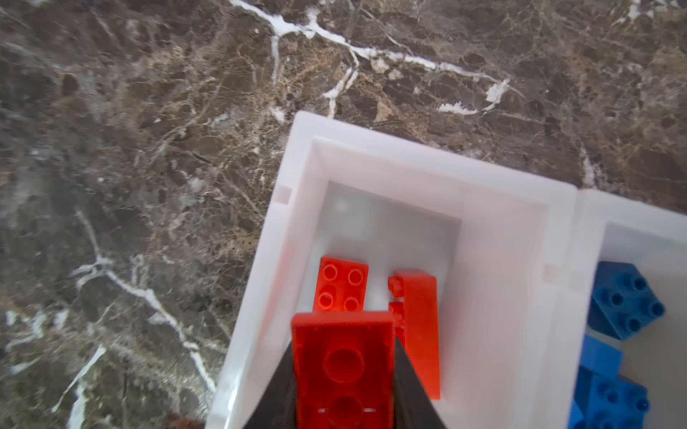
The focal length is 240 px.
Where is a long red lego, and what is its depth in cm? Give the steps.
Pixel: (342, 343)
Endpoints: (294, 370), (393, 370)
Apparent span = 393 - 294 = 99 px
Actual span ≈ 3.0 cm
Depth = focal length · actual span / apparent span = 240 · 3.0 / 99 = 7.3 cm
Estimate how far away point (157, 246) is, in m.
0.182
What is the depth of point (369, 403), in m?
0.073
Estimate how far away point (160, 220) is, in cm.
18.3
